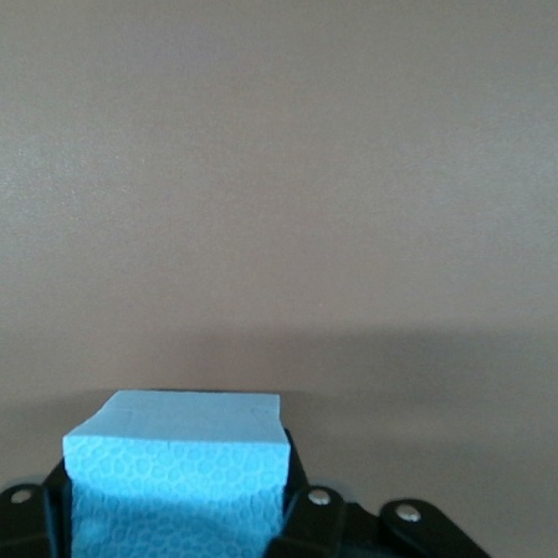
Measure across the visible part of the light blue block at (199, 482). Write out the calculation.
Real size ~ 5.6 cm
Endpoints: (73, 482), (285, 482)
Size in the image = 285 - 73 = 212 px
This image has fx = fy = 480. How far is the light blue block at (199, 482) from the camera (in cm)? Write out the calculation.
Distance = focal length * real size / size in the image = 480 * 5.6 / 212 = 12.7 cm
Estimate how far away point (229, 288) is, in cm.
19.5
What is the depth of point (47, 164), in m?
0.194
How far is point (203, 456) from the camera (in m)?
0.127
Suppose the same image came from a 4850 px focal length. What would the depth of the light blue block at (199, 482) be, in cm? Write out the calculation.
Distance = focal length * real size / size in the image = 4850 * 5.6 / 212 = 128.1 cm
